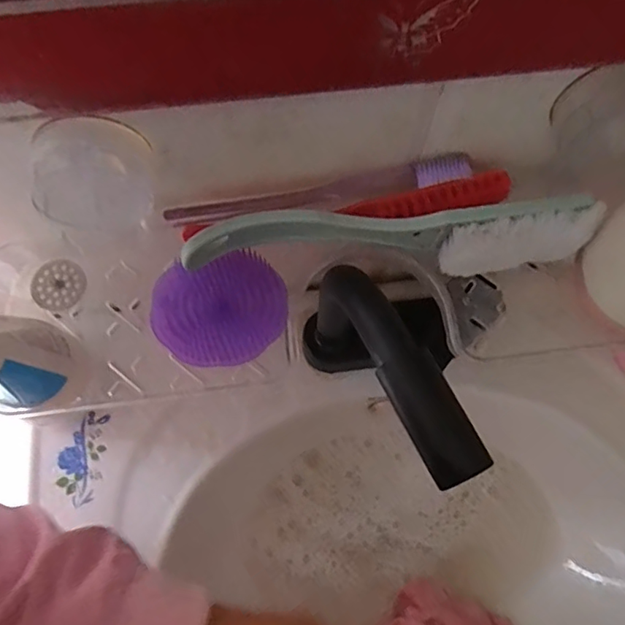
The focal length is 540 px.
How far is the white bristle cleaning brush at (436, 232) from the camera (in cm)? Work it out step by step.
Edges: (180, 254), (595, 232)
Real size across the view ≈ 23.1 cm
Apparent size = √((595 - 180)² + (254 - 232)²) = 416 px
Distance = focal length · real size / apparent size = 540 · 23.1 / 416 = 30.0 cm
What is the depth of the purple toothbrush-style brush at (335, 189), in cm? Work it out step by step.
Edges: (172, 224), (469, 166)
Real size across the view ≈ 17.3 cm
Apparent size = √((469 - 172)² + (224 - 166)²) = 303 px
Distance = focal length · real size / apparent size = 540 · 17.3 / 303 = 30.8 cm
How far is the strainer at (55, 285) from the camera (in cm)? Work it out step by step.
Edges: (30, 284), (87, 284)
Real size across the view ≈ 3.5 cm
Apparent size = 87 - 30 = 57 px
Distance = focal length · real size / apparent size = 540 · 3.5 / 57 = 33.2 cm
